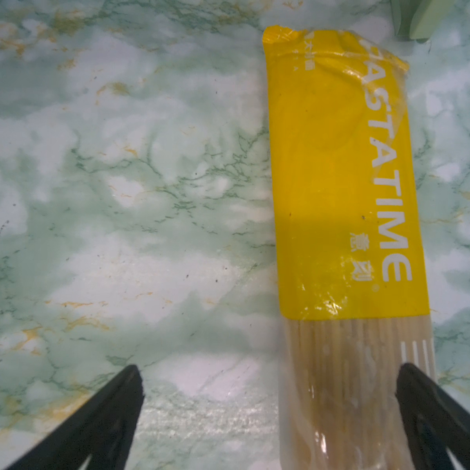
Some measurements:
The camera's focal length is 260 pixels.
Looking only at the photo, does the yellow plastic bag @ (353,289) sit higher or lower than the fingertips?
Higher.
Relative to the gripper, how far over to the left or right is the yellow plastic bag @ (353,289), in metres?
Right 0.041 m.
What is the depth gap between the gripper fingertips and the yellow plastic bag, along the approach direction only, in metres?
0.037 m.
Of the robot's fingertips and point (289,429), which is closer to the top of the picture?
The robot's fingertips.
